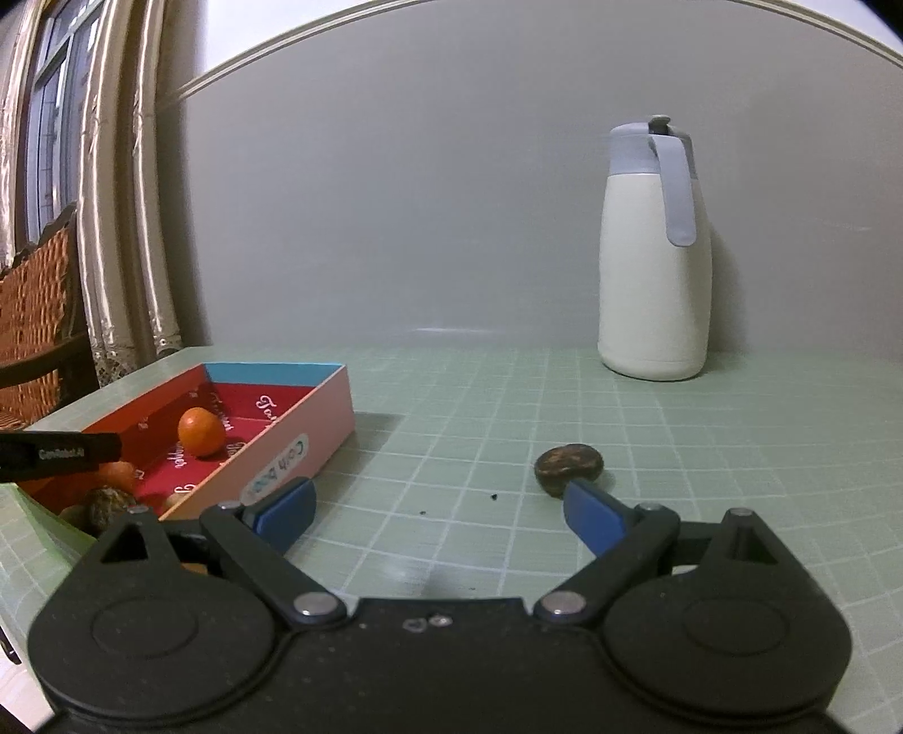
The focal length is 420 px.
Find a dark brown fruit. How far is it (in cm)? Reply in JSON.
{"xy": [569, 462], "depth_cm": 23.6}
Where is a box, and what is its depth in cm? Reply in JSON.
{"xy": [286, 416], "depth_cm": 24.9}
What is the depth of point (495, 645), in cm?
4.9
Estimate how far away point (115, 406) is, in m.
0.43
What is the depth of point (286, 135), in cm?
56.6
